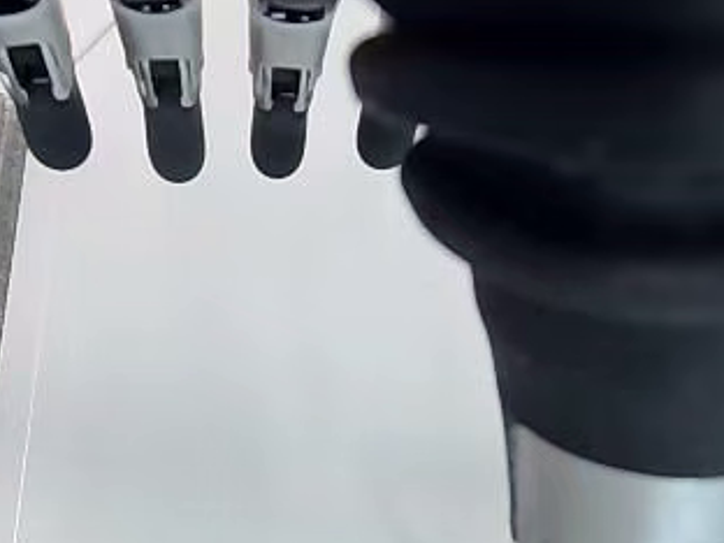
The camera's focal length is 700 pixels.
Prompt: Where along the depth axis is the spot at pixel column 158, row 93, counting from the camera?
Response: 0.171 m

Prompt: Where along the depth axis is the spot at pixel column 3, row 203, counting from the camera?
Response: 0.600 m

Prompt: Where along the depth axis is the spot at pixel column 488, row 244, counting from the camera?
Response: 0.066 m

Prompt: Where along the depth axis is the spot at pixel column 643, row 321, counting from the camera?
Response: 0.063 m

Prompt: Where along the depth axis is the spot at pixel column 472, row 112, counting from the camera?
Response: 0.062 m

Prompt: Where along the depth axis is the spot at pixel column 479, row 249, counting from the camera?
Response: 0.067 m

